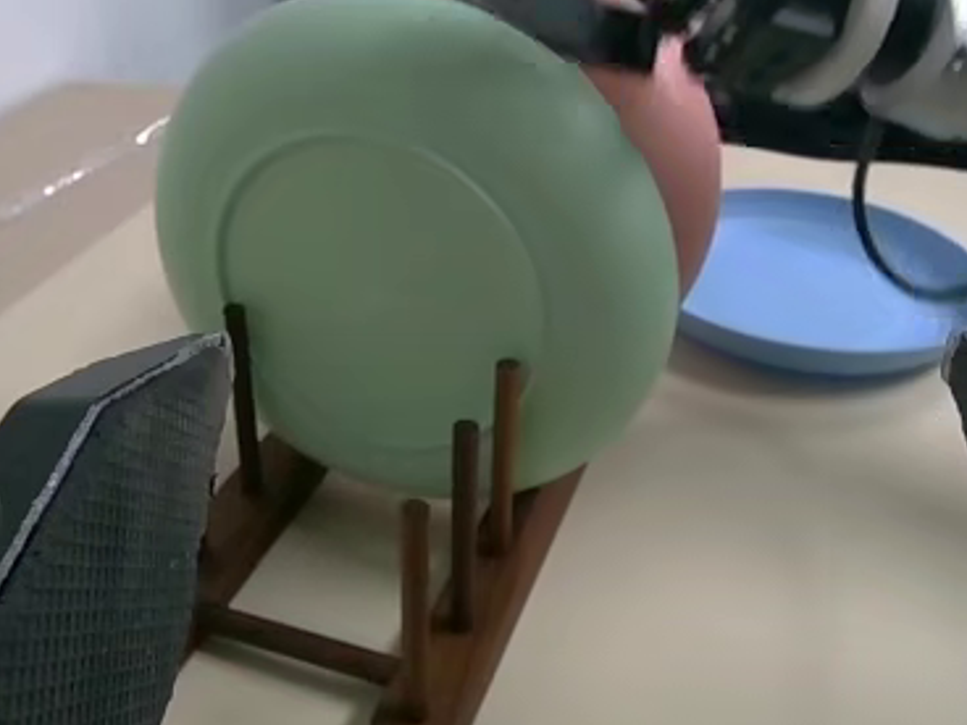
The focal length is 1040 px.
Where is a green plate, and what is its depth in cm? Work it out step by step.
Pixel: (421, 200)
Edge pixels: (251, 27), (589, 456)
Apparent size = √((589 - 251)² + (456 - 27)²) = 546 px
True size ≈ 17.2 cm
Depth = focal length · true size / apparent size = 1040 · 17.2 / 546 = 32.8 cm
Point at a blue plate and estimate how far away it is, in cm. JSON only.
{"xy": [776, 235], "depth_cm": 62.0}
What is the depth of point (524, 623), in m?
0.35
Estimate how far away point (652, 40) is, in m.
0.34
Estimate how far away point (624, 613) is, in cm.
35.2
